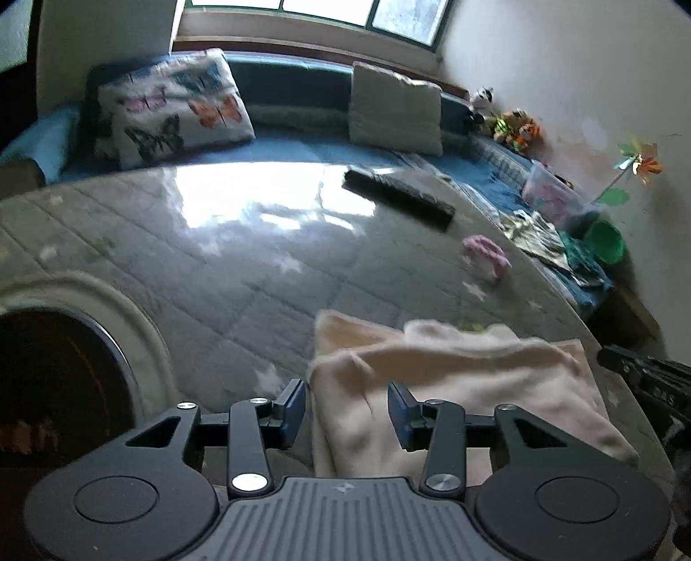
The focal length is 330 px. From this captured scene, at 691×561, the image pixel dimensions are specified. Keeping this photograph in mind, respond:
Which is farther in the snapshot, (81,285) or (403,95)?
(403,95)

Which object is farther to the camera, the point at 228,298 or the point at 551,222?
the point at 551,222

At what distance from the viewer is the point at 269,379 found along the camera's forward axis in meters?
0.21

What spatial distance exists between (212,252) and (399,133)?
1700 millimetres

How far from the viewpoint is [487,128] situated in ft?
6.32

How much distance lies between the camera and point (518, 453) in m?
0.07

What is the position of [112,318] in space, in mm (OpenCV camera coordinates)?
(-177, 25, 206)

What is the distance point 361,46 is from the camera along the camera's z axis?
2.07 m

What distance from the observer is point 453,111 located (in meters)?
1.89

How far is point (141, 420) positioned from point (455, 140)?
2.28 m

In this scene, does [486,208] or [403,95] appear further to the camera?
[403,95]

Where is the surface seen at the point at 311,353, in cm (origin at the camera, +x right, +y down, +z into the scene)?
(-2.5, 5.2, 23.2)

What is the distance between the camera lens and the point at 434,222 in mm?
435

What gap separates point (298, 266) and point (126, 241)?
0.568 ft

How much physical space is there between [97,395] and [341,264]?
23.7 cm

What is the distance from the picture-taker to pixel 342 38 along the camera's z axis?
1.98 metres

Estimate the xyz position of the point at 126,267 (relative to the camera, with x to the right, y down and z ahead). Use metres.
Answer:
(-0.191, -0.015, 0.245)

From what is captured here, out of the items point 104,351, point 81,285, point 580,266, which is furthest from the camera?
point 580,266

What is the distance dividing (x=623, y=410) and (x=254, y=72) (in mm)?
1803

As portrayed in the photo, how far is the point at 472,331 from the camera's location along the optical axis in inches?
11.44

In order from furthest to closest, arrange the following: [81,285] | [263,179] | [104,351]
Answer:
[263,179] → [81,285] → [104,351]

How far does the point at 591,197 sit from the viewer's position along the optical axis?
1.45m

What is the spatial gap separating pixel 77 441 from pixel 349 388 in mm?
179
